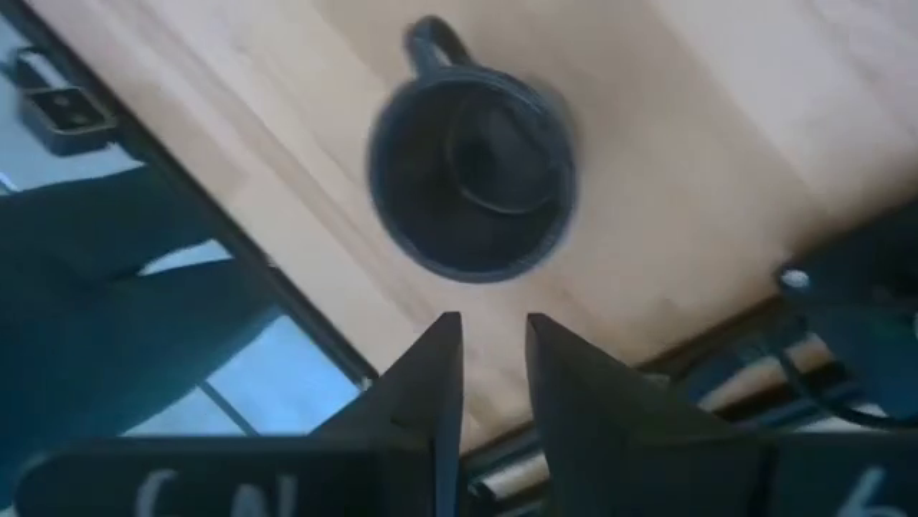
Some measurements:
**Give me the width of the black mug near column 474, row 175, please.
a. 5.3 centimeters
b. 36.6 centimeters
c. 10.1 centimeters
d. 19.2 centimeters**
c

